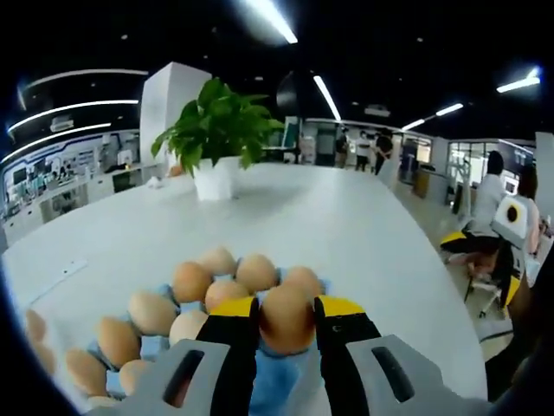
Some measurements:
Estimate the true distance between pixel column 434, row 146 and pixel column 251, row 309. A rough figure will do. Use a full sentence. The segment joining pixel column 434, row 146 and pixel column 251, row 309 has a length of 716 cm.
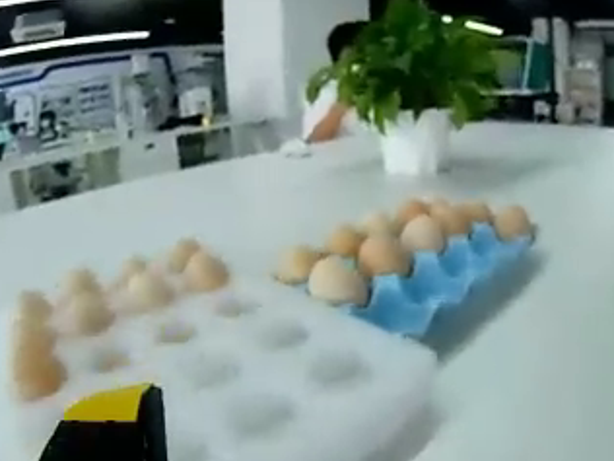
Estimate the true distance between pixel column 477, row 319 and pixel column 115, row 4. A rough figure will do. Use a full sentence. The segment joining pixel column 477, row 319 and pixel column 115, row 4 has a length of 593 cm.
